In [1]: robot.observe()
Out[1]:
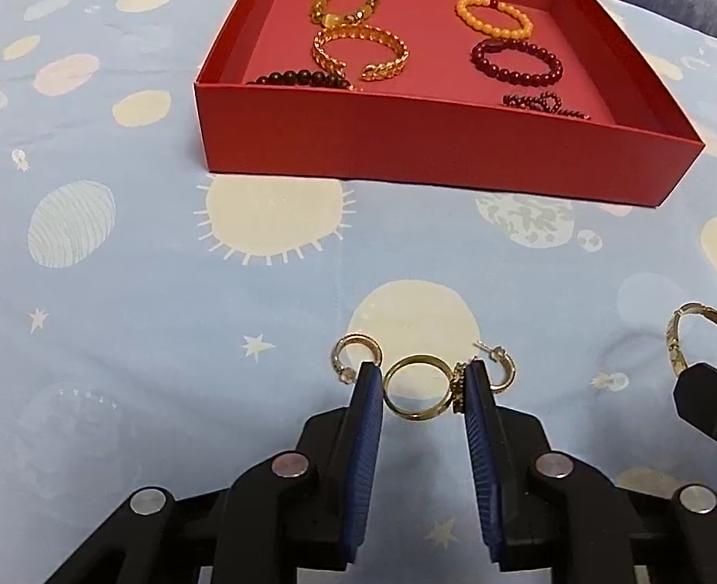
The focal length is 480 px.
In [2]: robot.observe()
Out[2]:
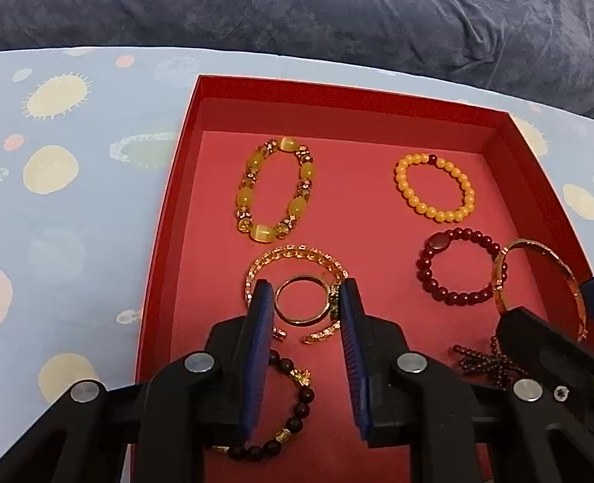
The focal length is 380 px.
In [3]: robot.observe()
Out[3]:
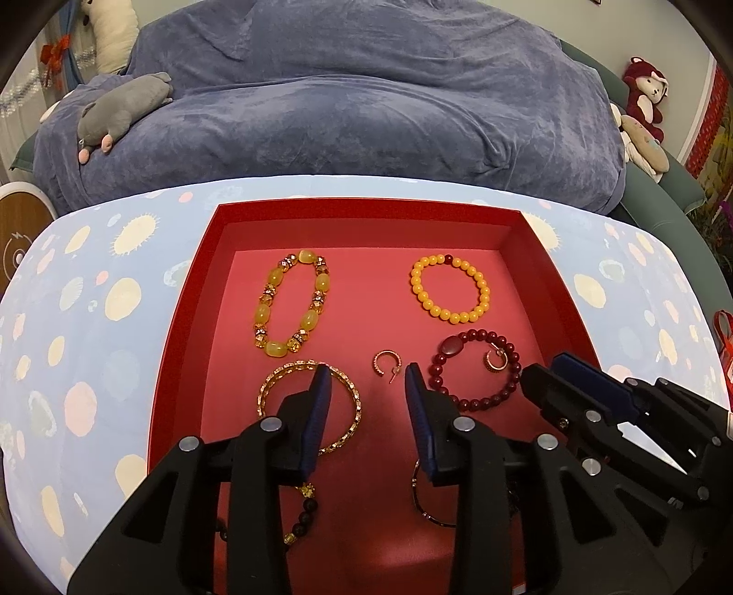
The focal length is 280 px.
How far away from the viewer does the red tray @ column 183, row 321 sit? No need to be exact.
13cm.

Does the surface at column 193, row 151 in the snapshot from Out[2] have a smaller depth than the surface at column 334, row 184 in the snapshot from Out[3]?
Yes.

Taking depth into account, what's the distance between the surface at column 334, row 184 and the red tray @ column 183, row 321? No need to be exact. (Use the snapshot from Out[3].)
21cm.

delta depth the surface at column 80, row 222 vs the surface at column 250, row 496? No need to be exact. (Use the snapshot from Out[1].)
12cm.

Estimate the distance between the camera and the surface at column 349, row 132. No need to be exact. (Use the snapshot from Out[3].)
60cm.

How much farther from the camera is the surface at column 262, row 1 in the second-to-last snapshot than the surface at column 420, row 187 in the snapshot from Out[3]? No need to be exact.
34cm.

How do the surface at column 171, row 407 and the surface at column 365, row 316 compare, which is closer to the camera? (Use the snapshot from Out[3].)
The surface at column 171, row 407.

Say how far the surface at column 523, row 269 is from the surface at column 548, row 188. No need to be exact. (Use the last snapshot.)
75cm.

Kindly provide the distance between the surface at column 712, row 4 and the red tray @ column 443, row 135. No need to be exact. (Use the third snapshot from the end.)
111cm.

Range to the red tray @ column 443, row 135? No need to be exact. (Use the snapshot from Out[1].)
19cm.

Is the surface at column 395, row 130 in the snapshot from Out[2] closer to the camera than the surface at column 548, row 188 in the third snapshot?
Yes.

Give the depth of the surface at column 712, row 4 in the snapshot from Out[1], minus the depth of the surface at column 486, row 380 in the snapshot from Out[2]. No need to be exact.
53cm.

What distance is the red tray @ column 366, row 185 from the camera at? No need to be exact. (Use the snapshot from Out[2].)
26cm.

